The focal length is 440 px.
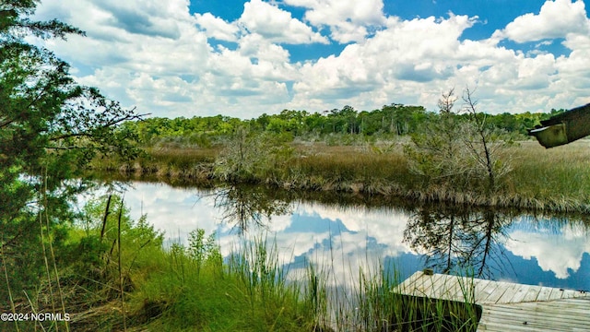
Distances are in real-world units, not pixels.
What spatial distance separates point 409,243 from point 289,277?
442cm

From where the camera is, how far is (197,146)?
34719mm

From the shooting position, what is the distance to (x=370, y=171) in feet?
57.2

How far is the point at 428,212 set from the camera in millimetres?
13586

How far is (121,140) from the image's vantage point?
498 cm

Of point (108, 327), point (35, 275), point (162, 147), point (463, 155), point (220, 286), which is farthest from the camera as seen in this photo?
point (162, 147)

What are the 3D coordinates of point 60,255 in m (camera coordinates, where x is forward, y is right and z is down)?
(4.08, -2.19, 0.84)

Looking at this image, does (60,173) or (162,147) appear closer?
(60,173)

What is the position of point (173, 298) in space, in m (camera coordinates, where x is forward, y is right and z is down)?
(5.07, -1.40, 1.53)

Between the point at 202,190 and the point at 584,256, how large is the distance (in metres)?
13.8

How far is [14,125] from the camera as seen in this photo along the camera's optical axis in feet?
12.4

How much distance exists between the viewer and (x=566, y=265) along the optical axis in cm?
877

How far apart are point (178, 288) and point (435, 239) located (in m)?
7.28

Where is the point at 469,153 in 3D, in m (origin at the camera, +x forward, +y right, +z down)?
(14.76, 5.90, -0.42)

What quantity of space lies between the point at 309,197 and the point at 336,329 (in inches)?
465

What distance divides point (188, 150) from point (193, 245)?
24841 mm

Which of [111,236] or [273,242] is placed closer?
[111,236]

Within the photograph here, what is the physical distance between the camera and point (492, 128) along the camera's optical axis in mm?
15672

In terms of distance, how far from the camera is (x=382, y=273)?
4949 millimetres

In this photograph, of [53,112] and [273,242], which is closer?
[53,112]

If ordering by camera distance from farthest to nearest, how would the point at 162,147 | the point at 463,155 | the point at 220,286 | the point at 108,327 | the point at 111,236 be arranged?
the point at 162,147, the point at 463,155, the point at 111,236, the point at 220,286, the point at 108,327

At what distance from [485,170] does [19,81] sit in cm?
1411

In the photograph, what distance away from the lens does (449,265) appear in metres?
8.66
